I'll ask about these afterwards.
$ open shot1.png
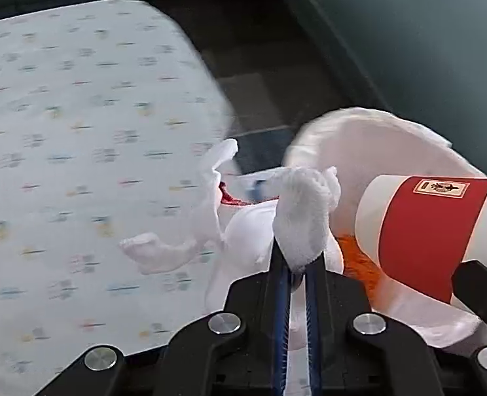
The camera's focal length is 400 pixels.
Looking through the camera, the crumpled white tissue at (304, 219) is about 10.4 cm away.
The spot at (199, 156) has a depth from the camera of 39.0 cm.
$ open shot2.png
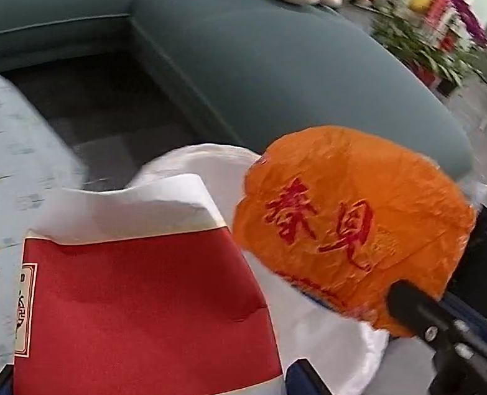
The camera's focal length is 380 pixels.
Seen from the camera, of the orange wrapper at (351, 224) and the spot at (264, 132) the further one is the spot at (264, 132).
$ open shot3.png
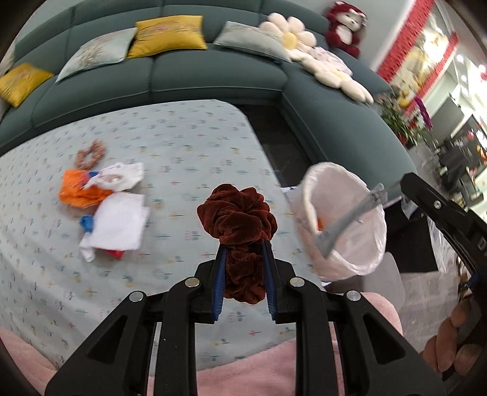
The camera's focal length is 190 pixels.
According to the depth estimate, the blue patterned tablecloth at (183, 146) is 36.5 cm from the camera.
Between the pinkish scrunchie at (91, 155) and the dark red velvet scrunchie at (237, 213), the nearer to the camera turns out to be the dark red velvet scrunchie.
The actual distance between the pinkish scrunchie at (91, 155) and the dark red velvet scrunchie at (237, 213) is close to 36.9 cm.
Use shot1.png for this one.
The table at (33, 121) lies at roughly 37.3 cm from the camera.
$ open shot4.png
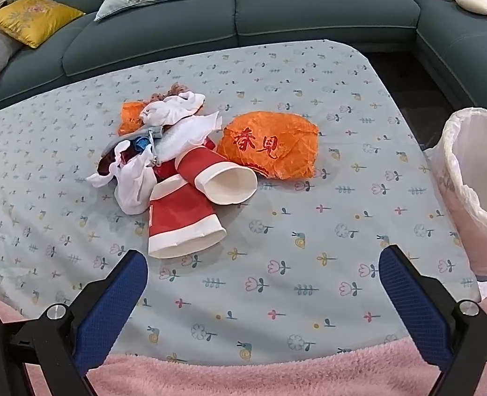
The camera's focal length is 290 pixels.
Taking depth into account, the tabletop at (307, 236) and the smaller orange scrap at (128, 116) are 34.3 cm apart.
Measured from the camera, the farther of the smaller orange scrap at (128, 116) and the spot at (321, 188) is the smaller orange scrap at (128, 116).
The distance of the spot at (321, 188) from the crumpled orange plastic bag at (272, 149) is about 8.2 cm.
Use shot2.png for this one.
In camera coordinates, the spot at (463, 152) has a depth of 95.3 cm.
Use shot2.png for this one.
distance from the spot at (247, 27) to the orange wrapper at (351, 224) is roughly 69.8 cm
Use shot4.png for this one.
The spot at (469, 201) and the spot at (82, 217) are 51.7 cm apart.
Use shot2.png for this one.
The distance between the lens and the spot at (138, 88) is 118.2 cm.
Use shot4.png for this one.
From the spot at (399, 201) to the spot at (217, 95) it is 34.2 cm.
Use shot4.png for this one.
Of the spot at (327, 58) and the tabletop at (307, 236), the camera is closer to the tabletop at (307, 236).
